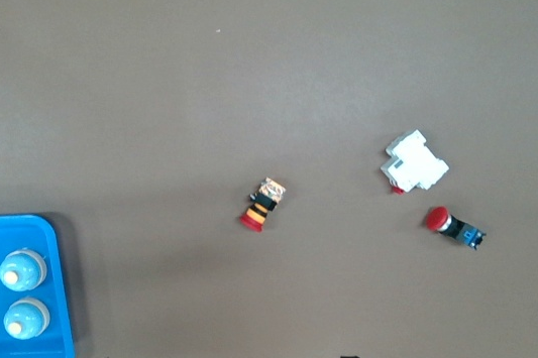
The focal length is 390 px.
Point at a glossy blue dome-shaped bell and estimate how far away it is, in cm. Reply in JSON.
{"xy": [22, 270], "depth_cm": 57.6}
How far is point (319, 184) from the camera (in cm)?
58.4
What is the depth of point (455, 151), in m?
0.570
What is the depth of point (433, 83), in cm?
55.0
